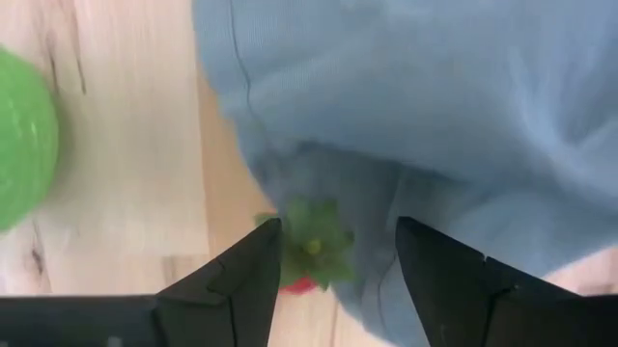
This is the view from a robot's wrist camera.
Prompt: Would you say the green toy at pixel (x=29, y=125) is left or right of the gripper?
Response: left

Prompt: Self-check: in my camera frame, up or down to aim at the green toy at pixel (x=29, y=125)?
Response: up

